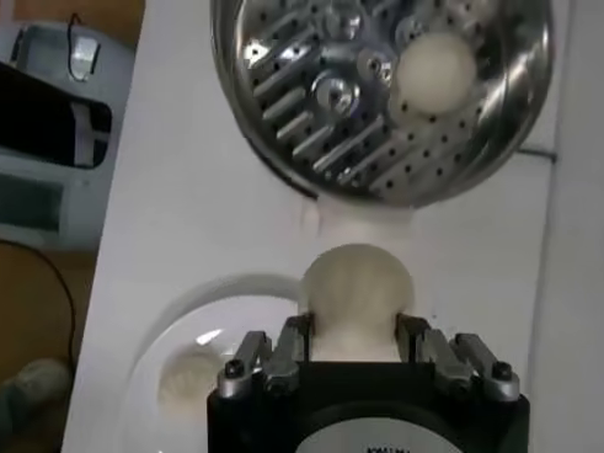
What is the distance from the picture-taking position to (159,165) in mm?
545

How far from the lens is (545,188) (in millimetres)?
549

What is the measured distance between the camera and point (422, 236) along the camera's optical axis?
0.545m

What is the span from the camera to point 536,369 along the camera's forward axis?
0.529 meters

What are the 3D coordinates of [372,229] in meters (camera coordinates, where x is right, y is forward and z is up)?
(0.062, 0.350, -0.003)

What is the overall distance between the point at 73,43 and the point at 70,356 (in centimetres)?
90.0

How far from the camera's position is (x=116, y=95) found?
1.054 metres

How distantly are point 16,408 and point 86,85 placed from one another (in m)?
0.868

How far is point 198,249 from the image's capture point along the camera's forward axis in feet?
1.772

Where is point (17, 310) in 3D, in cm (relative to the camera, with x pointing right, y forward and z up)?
(-85.6, 128.4, -25.5)

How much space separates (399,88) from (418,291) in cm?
27.6

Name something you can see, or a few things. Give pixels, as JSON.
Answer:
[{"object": "held baozi", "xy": [358, 294]}]

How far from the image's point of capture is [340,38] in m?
0.401

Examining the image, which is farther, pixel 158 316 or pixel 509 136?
pixel 158 316

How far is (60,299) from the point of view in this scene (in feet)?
4.206

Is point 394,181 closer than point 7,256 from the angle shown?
Yes

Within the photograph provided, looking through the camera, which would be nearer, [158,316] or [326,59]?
[326,59]

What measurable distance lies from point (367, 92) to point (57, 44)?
1.062 metres
